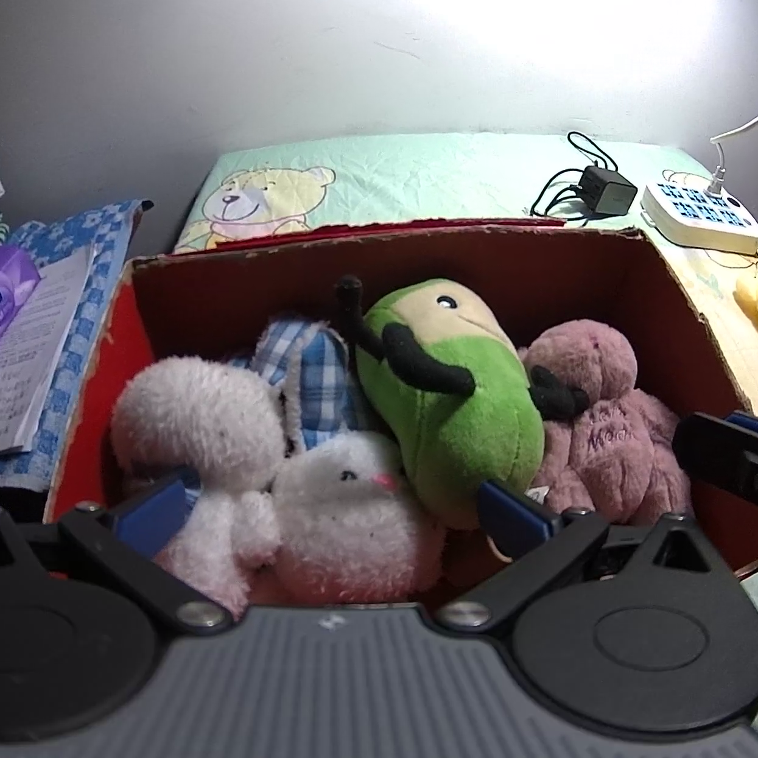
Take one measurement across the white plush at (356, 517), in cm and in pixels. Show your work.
Actual span ≈ 5.6 cm
Opposite edges: (277, 521), (428, 514)
Apparent span = √((428 − 277)² + (521 − 514)²) = 151 px
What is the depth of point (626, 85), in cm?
46.3
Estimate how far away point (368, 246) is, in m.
0.218
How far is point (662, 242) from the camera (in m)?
0.389
